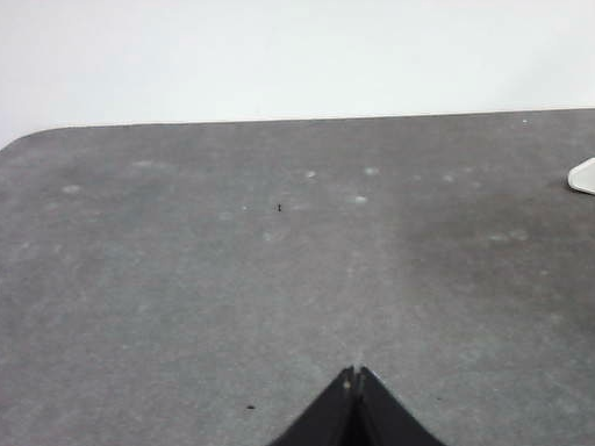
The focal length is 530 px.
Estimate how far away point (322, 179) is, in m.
0.54
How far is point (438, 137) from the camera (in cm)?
64.3
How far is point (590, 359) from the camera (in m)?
0.31
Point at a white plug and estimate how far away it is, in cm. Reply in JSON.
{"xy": [590, 177], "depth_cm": 50.2}
